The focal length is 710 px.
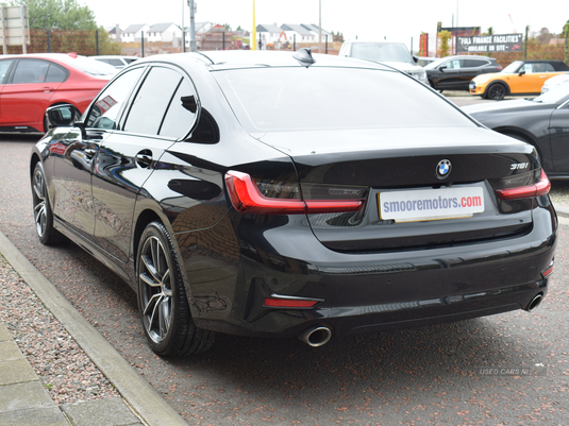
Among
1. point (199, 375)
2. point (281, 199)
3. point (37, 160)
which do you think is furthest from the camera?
point (37, 160)

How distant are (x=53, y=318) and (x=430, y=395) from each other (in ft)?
6.74

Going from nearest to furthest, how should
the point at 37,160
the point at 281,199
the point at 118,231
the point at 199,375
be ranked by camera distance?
the point at 281,199 → the point at 199,375 → the point at 118,231 → the point at 37,160

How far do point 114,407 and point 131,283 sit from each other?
44.8 inches

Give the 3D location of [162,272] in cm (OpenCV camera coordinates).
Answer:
(-59, 29, 345)

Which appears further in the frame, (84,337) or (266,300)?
(84,337)

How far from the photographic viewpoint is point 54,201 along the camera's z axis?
5292 mm

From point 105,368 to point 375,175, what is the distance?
1.50 m

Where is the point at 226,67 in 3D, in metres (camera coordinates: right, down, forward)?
(-0.31, -0.77, 3.72)

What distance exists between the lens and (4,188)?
854 centimetres

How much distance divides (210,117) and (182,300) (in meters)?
0.86

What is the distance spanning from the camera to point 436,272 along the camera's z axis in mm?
2889

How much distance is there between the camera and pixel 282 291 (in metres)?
2.78

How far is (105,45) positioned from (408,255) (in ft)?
161

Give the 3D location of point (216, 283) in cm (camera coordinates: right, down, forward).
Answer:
(-29, 29, 298)

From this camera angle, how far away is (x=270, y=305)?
2.81 metres

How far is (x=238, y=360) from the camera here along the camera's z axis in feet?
11.4

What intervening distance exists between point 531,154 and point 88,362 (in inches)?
88.6

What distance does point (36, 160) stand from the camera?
5955mm

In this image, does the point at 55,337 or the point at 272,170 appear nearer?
the point at 272,170

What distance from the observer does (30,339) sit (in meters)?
3.56

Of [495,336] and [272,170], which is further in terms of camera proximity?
[495,336]

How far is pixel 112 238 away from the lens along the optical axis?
408 cm
